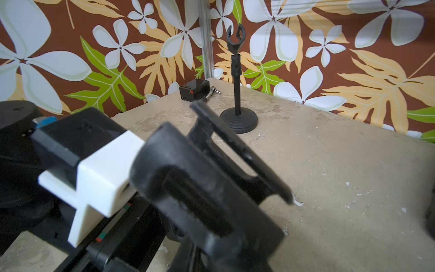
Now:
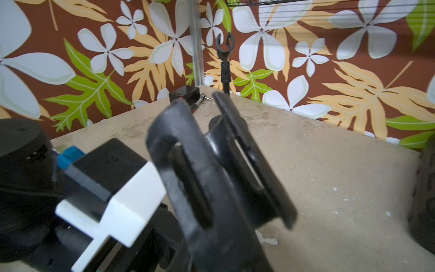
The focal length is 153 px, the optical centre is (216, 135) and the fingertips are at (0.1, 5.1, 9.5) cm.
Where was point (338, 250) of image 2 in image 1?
[348, 243]
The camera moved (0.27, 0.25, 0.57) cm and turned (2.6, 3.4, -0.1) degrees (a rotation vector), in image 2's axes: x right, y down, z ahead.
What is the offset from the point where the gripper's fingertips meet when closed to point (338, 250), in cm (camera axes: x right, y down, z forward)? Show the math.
Same point in image 1: (348, 243)
Lens distortion: small
With the camera's turn undone = (348, 243) rotated by (-2.6, -3.4, 0.1) degrees = (337, 248)
Shift in y = 248 − 250 = -2 px, too small to triangulate
Depth by eye ≈ 20.7 cm
Right of the camera ≈ 16.5 cm
Down from the camera ≈ 14.5 cm
From the fingertips = (right, down, depth) − fingertips = (16.5, 14.5, 20.7) − (0.1, 5.1, 9.5) = (16.4, 9.4, 11.2) cm
Would closing now pinch that exact spot? no
